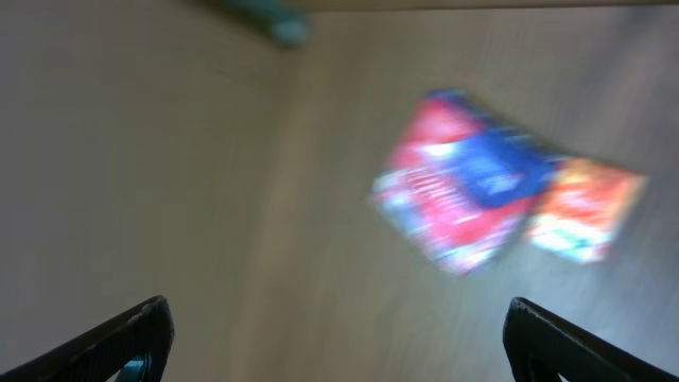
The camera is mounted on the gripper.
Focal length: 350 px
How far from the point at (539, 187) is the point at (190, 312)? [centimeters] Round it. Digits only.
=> 48
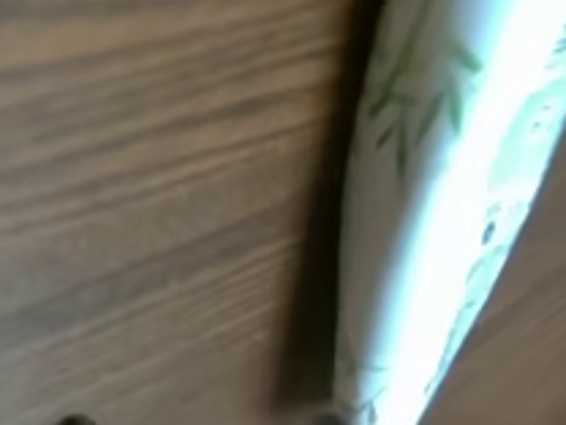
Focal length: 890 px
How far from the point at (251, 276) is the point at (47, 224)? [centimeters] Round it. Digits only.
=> 7
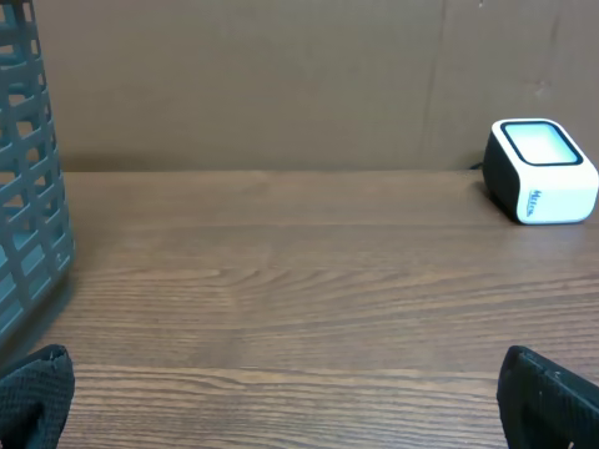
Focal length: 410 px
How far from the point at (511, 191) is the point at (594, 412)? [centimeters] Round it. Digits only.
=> 46
